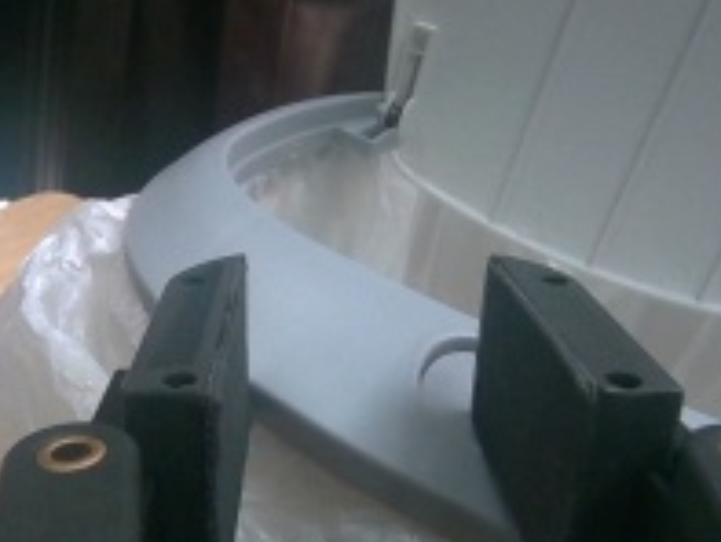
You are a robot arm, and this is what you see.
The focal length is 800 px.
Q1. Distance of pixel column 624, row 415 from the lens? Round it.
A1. Approximately 0.07 meters

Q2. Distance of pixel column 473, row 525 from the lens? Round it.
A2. Approximately 0.09 meters

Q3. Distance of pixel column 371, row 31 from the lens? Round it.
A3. Approximately 1.39 meters

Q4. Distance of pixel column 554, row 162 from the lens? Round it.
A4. Approximately 0.25 meters

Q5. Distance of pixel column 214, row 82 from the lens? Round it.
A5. Approximately 1.55 meters

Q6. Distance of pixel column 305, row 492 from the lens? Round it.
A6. Approximately 0.09 meters

